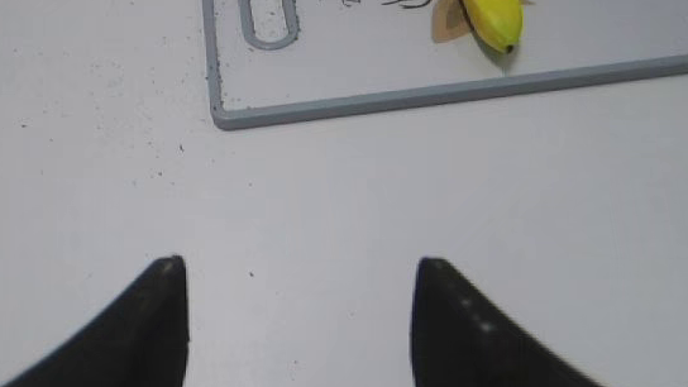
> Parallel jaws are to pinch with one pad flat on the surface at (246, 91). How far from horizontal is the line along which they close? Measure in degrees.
88 degrees
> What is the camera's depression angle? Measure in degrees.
61 degrees
